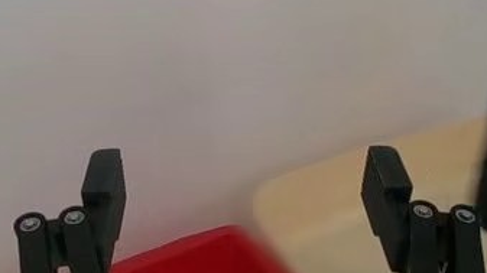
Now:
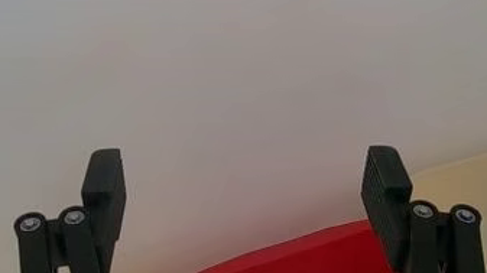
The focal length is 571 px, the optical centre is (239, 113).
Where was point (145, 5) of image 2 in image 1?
out of view
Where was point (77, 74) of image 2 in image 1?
out of view
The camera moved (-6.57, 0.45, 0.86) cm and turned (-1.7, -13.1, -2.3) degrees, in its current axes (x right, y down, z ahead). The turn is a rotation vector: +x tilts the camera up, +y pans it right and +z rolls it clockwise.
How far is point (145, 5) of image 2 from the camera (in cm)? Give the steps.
Same point in image 1: out of view, so can't triangulate
Depth by eye ≈ 38.6 cm
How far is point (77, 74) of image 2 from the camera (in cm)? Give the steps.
Same point in image 1: out of view, so can't triangulate
Depth by eye ≈ 39.1 cm
